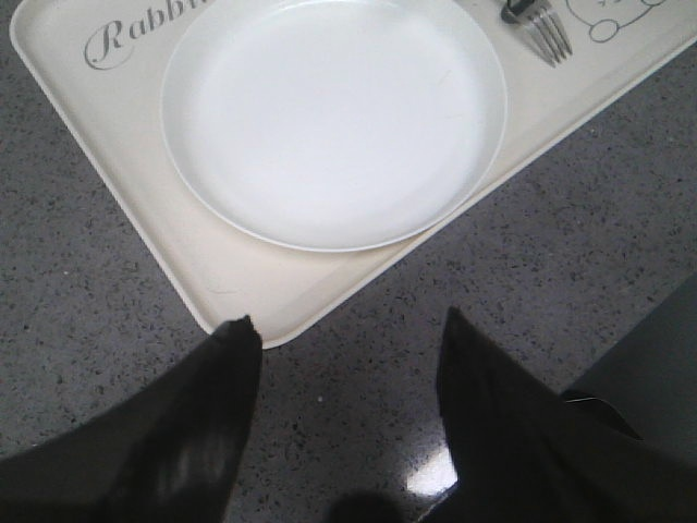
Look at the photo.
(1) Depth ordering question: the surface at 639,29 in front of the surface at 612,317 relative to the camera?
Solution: No
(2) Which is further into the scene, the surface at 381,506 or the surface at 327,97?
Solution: Looks like the surface at 327,97.
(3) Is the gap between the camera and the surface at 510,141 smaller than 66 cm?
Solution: Yes
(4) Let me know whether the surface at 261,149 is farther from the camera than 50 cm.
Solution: No
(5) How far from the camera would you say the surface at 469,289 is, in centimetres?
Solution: 27.2 cm.
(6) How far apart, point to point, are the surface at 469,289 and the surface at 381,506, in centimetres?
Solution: It's about 10.9 cm.
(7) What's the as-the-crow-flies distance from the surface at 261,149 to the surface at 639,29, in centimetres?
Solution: Around 24.4 cm, point to point.
